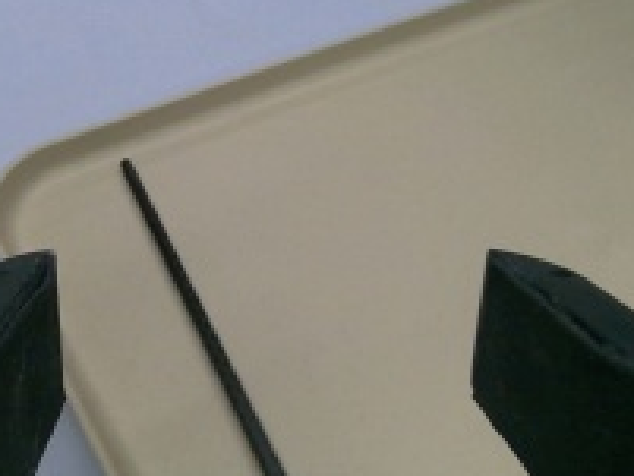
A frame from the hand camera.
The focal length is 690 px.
[INFO] depth of the tray at <540, 165>: 29 cm
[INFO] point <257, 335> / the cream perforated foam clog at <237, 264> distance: No cream perforated foam clog in this image
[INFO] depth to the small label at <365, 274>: No small label in view
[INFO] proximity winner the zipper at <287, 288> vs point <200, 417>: Not in view
